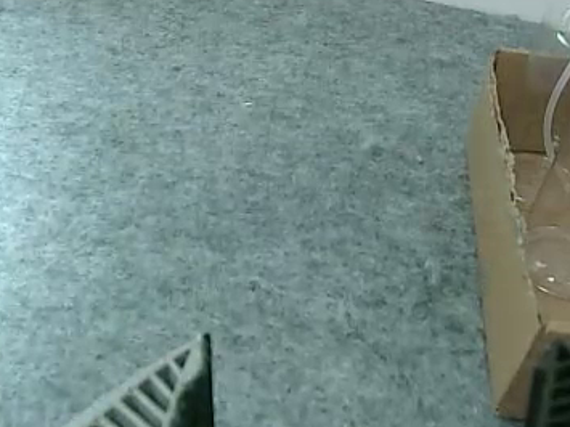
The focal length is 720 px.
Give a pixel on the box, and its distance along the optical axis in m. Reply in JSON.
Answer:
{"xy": [508, 257], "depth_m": 0.255}

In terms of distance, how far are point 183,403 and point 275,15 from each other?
1.180 feet

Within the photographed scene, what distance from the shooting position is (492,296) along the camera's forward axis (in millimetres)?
268

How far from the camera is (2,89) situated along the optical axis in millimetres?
363

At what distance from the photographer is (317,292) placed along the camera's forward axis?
284 mm

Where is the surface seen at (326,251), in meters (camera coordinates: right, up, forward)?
(0.017, -0.016, 0.300)

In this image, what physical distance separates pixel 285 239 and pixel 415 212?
0.062m

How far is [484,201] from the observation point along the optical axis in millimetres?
301

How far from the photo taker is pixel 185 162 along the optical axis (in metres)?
0.333

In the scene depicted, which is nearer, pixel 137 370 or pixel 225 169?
pixel 137 370

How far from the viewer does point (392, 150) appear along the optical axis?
1.152 ft

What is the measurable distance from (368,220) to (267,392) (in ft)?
0.321

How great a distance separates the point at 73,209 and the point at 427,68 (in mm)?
212

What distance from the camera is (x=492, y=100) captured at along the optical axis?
305 mm

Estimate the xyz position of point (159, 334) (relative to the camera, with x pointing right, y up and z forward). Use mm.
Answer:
(-46, -44, 264)

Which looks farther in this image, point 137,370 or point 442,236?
point 442,236

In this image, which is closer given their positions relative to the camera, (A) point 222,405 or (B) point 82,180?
(A) point 222,405

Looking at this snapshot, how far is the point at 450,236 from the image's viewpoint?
0.312 meters
